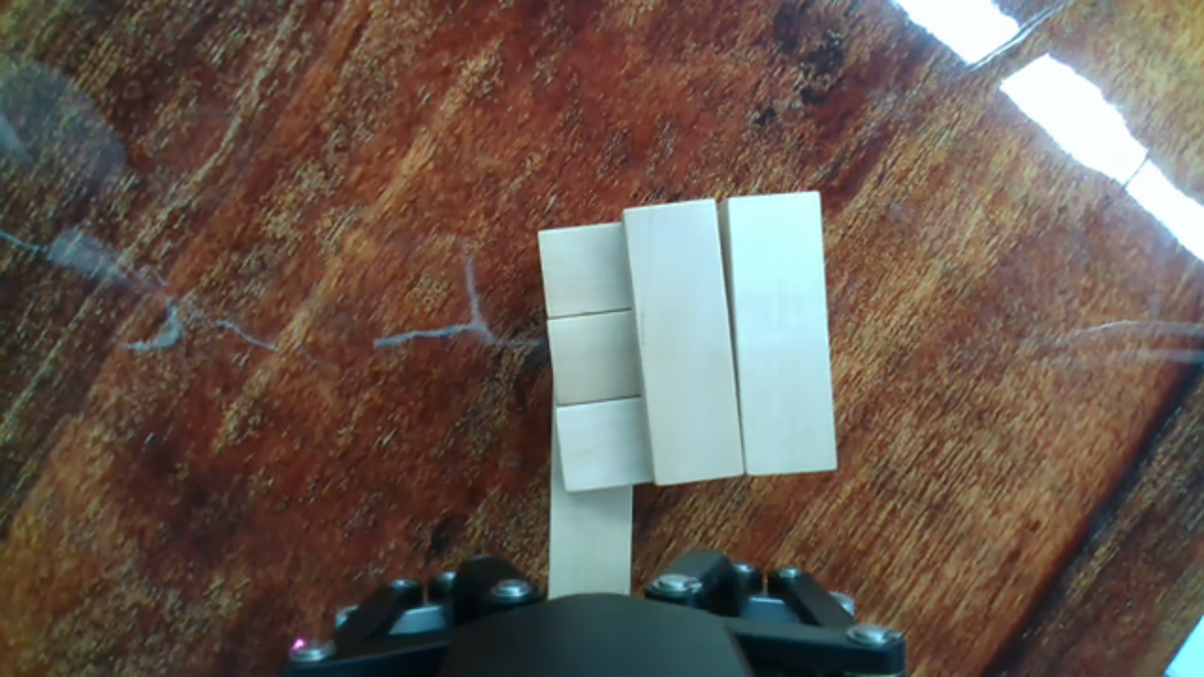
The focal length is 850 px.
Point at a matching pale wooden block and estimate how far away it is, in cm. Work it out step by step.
Pixel: (591, 536)
Endpoints: (549, 514), (630, 515)
Size in the image = sqrt((630 - 549)^2 + (515 - 514)^2) = 81 px
Real size ≈ 2.4 cm
Depth = focal length * real size / size in the image = 850 * 2.4 / 81 = 25.2 cm
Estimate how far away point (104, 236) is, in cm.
32.2
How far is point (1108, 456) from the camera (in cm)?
34.3
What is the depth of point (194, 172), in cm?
32.3
